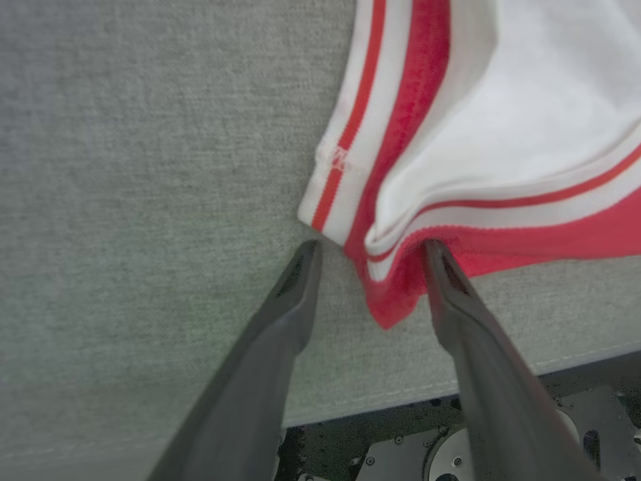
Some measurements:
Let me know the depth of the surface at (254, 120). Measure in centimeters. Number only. 9
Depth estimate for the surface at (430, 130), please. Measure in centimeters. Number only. 9
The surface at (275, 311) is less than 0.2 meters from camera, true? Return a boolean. true
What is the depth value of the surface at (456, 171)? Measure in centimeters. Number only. 9
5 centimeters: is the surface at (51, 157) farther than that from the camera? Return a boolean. true
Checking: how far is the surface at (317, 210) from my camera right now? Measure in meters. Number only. 0.10
